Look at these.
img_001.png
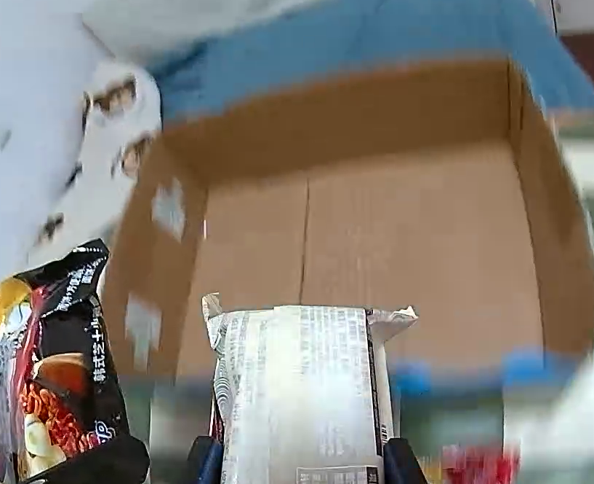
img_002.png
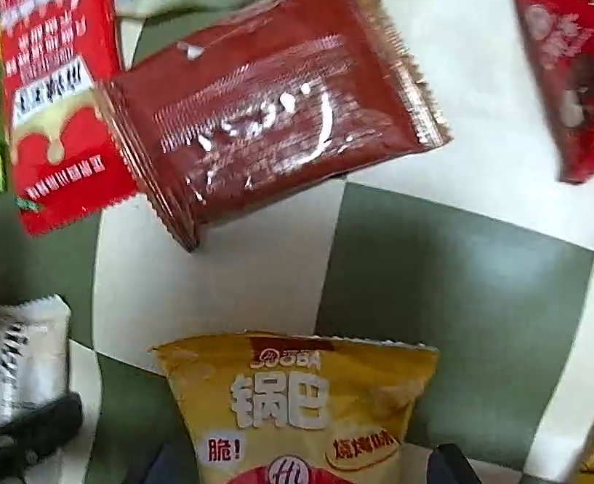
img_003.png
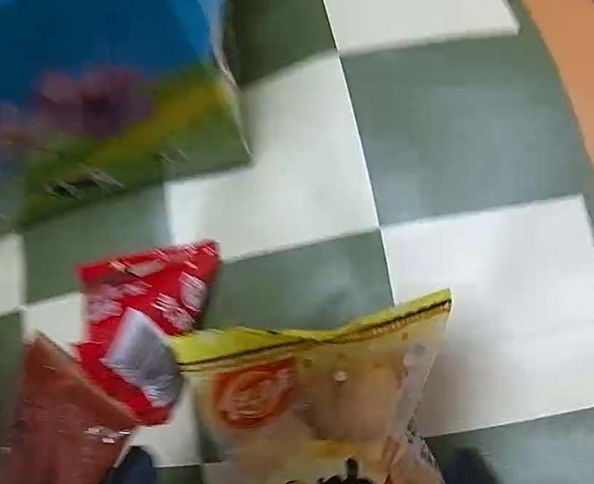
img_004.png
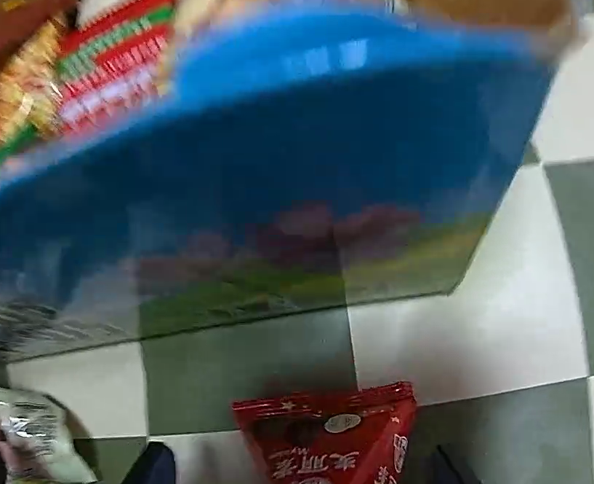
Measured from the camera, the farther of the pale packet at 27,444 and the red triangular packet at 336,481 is the pale packet.
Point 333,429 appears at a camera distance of 0.120 meters.
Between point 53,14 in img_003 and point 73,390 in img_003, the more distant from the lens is point 73,390 in img_003.
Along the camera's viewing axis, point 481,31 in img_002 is 0.114 meters out.
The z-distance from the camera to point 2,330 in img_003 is 0.181 meters.
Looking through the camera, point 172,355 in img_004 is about 0.155 meters away.
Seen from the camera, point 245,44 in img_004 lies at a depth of 0.045 meters.
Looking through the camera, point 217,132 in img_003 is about 0.154 meters away.
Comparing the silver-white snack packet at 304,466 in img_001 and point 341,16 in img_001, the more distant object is point 341,16 in img_001.
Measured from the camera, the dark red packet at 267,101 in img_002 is 0.121 meters away.
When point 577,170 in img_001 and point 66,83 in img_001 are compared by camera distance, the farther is point 66,83 in img_001.
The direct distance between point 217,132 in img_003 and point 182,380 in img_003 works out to 0.092 meters.
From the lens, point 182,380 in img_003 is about 0.160 meters away.
